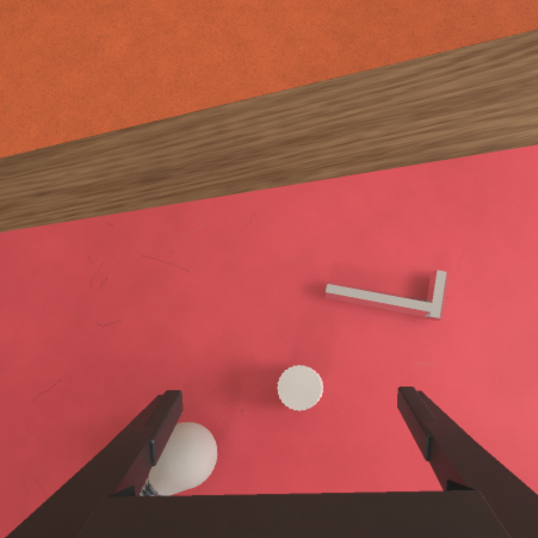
The cap @ (x=300, y=388) appears at a camera distance of 0.20 m.
The side of the gripper that the bulb @ (x=183, y=461) is on is the left.
Pointing the TCP at the hex key @ (x=396, y=301) means moving it in the image up.
Before approaching the surface at (x=274, y=99), the arm must first move 0.01 m left and 0.13 m up.
The lateral move that lines the hand up with the hex key @ (x=396, y=301) is 0.05 m right.
The side offset from the fingertips to the surface at (x=17, y=394) works out to 0.15 m left.
The left-right offset of the surface at (x=144, y=335) with respect to the end effector is 0.08 m left.
